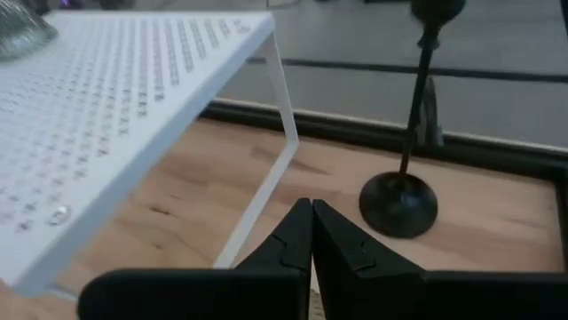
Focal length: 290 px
Tell me the distance from the viewpoint to point x=530, y=119. Answer in cm. 136.3
From the camera, how far is point x=99, y=146? Answer in cm. 16.0
How far into the scene is point x=423, y=129, counting from the camera? Answer in cm. 29.4
Is the camera more than 50 centimeters away from point x=167, y=260? Yes or no? no
I'm trying to figure out if point x=135, y=52 or point x=144, y=174 is closer to the camera. Which? point x=144, y=174
Tell me how far it is between point x=530, y=119 and point x=109, y=116. Answer in cm. 174.7
